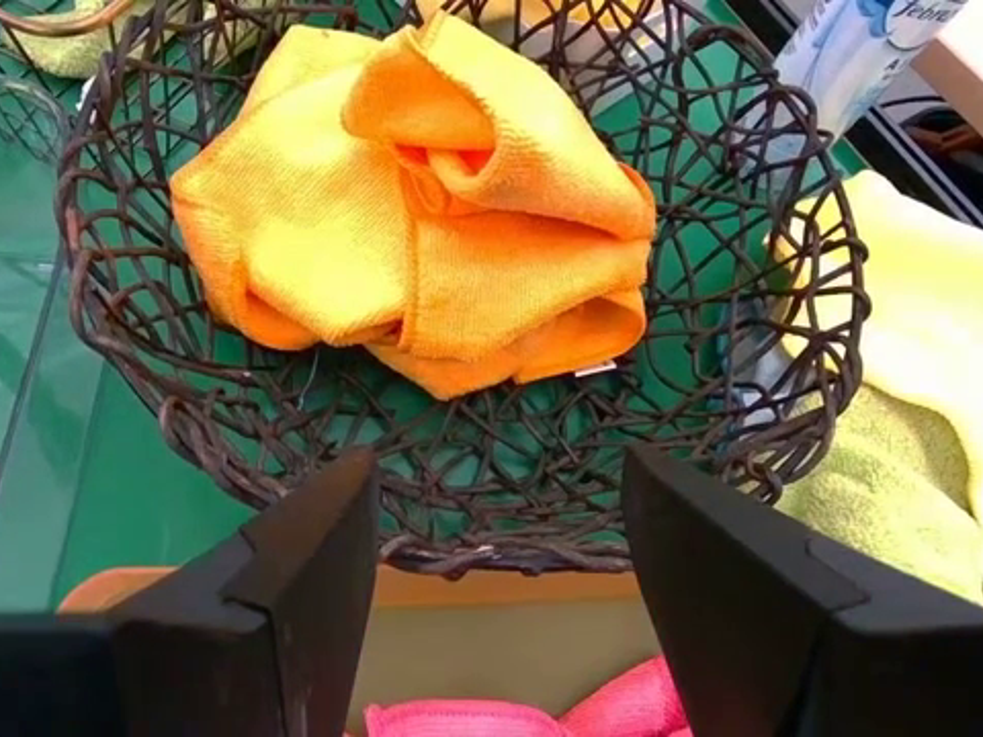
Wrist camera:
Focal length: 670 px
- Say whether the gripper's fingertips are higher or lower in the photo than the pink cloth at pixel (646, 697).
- Higher.
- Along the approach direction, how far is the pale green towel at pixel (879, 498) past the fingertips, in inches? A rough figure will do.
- 5 inches.
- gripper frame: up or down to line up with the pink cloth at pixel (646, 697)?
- Down.
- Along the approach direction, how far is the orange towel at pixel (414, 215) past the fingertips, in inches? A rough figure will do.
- 7 inches.
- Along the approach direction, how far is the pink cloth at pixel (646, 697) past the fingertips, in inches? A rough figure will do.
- 4 inches.
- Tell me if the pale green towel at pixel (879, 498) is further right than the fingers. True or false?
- True.
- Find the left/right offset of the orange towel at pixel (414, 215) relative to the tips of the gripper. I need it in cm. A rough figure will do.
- Left 2 centimetres.
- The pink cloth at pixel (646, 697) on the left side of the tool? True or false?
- False.
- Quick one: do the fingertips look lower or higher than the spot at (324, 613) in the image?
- Higher.
